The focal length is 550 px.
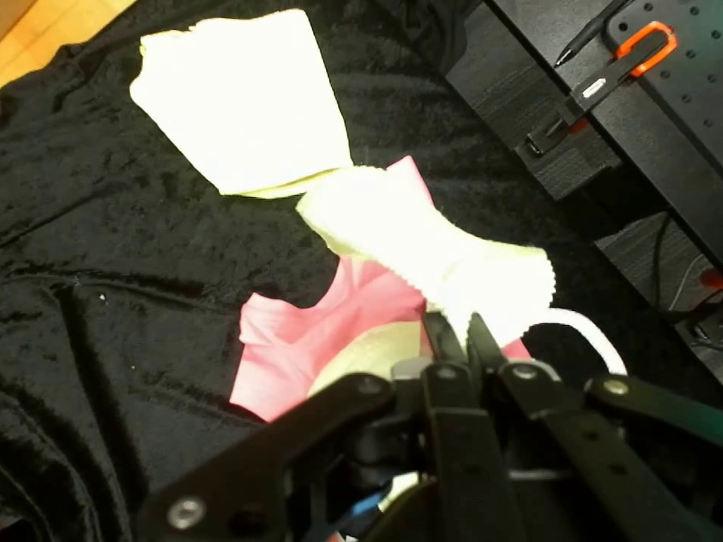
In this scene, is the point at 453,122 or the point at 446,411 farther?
the point at 453,122

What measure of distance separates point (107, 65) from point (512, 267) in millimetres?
529

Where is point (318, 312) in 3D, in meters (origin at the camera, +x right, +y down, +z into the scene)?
(-0.040, 0.038, 0.514)

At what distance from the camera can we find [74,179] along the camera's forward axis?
54.7 cm

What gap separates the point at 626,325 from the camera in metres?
0.51

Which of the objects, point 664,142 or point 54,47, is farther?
point 54,47

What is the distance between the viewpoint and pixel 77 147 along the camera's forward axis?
548 mm

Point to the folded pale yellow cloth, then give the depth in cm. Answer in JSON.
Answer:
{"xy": [245, 98], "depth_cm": 52.1}

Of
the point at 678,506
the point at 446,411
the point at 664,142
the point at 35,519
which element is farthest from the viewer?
the point at 35,519

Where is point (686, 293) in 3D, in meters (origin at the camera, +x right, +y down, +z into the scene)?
(0.823, 0.058, 1.412)

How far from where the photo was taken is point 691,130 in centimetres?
44.5

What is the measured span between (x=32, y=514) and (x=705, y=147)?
655mm

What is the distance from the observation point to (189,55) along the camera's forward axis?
530 mm

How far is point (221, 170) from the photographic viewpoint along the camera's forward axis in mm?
521

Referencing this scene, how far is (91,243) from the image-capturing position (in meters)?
0.54

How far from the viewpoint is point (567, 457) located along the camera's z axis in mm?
93

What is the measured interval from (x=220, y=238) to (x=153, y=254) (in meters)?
0.07

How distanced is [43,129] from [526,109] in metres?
1.21
